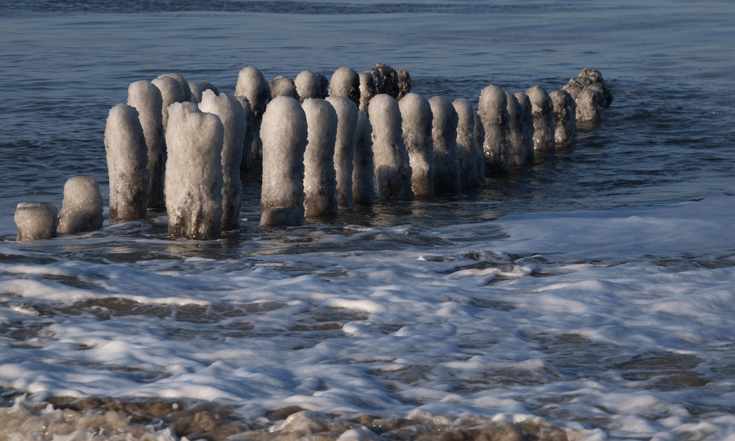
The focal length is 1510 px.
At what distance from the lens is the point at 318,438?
6.10m

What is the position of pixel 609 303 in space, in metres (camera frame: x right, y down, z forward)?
(1.55, 0.53, 9.66)

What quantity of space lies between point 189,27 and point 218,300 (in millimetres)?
52495

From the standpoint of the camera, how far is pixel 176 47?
4897cm

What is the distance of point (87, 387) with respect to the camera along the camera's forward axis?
269 inches

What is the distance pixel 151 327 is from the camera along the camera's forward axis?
8570 mm

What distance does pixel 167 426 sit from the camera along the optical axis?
620 cm

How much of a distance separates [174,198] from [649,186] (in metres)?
8.56

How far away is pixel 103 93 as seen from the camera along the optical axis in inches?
1273

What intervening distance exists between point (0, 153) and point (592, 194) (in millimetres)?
8716

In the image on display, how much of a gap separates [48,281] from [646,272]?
4251mm

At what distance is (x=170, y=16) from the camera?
70.1 meters

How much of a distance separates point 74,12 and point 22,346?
2499 inches

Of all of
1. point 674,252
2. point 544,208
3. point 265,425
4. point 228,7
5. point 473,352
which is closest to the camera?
point 265,425

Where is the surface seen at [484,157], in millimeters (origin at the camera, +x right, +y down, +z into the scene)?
(1518, -825, 19594)

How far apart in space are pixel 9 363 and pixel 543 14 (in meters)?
69.1

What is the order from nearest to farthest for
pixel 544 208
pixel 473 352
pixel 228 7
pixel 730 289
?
pixel 473 352 < pixel 730 289 < pixel 544 208 < pixel 228 7

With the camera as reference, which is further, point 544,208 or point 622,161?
point 622,161

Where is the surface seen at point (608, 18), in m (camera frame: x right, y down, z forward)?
(11.06, -9.27, 69.19)

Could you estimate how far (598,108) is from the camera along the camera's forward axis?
1139 inches

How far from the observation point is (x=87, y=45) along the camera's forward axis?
47906 mm

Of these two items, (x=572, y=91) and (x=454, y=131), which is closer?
(x=454, y=131)

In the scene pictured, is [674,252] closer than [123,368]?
No
